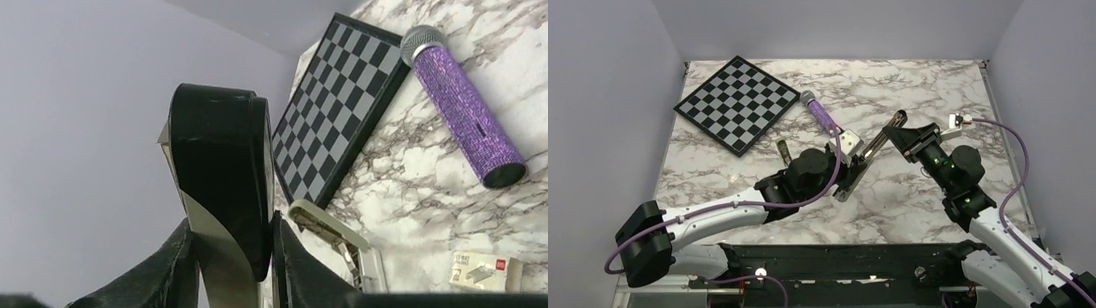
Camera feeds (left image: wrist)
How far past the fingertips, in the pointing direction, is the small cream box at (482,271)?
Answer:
6.7 cm
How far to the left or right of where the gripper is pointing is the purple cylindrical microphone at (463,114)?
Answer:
right by 20.3 cm
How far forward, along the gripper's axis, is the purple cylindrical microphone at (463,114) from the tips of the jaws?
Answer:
19.9 cm
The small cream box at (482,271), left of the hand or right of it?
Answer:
right
